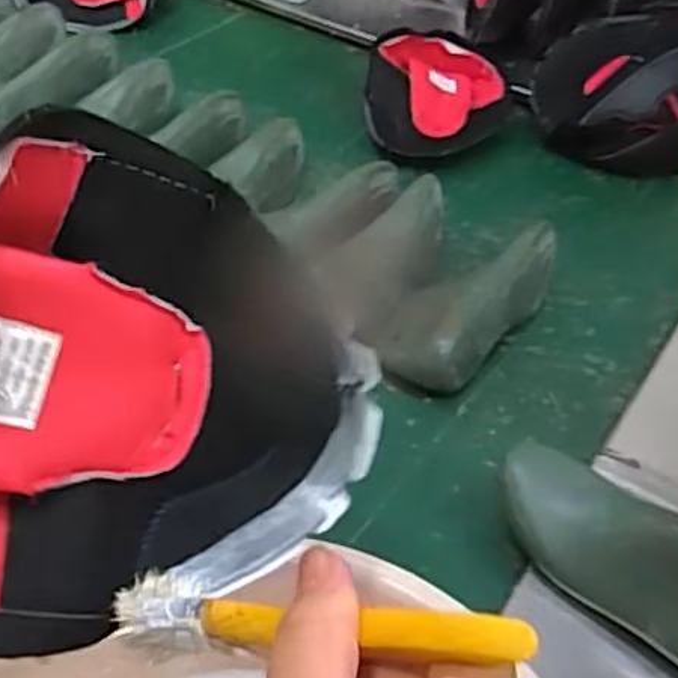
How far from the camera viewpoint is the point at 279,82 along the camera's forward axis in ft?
3.699

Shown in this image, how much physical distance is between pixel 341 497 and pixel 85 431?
114 mm

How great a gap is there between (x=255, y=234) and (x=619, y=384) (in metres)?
0.538

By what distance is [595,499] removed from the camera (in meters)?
0.612

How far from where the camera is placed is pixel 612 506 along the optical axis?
1.981 feet

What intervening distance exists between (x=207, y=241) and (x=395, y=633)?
0.523 feet

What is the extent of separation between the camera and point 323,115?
1.056 metres

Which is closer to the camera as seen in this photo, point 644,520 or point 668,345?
point 644,520

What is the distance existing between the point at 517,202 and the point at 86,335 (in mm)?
768

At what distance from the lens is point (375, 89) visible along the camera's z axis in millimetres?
1050

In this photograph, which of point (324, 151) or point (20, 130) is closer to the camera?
point (20, 130)

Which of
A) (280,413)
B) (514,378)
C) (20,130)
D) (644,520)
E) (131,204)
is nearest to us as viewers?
(20,130)

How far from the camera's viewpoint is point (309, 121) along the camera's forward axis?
1.060 metres

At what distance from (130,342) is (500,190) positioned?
2.518 feet

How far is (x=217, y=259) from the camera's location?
1.102ft

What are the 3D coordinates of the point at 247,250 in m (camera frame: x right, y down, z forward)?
(-0.036, -0.034, 0.335)

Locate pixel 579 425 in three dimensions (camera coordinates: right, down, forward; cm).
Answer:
(19.8, 7.2, 75.2)

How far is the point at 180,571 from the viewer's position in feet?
1.089

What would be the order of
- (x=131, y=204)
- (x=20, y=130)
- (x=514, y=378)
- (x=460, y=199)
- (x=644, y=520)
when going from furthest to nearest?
(x=460, y=199) → (x=514, y=378) → (x=644, y=520) → (x=131, y=204) → (x=20, y=130)

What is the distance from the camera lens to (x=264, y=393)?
36.3cm

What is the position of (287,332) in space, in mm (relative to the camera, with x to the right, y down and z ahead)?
(-22, -3, 356)
